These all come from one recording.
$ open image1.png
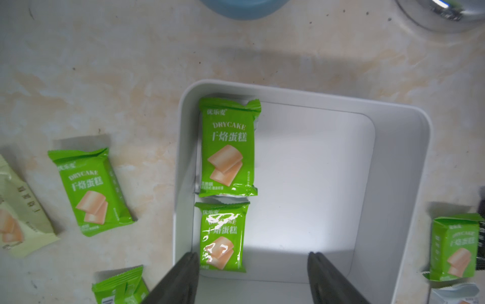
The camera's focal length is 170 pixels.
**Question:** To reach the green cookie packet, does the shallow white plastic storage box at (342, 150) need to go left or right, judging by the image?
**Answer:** left

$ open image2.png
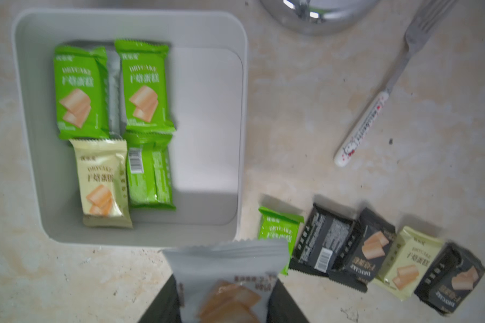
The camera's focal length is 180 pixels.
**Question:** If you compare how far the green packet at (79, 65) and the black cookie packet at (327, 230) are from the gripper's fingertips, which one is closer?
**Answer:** black cookie packet

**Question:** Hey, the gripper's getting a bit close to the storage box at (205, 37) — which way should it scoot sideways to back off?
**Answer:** right

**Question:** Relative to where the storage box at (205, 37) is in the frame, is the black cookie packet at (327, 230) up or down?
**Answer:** down

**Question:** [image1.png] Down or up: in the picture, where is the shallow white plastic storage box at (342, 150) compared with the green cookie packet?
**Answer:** up

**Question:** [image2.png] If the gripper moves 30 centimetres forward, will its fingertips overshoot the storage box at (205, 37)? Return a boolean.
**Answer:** true

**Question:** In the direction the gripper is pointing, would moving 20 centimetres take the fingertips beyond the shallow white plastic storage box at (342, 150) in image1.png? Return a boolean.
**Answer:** true

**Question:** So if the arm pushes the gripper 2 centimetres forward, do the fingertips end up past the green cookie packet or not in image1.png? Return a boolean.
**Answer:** false

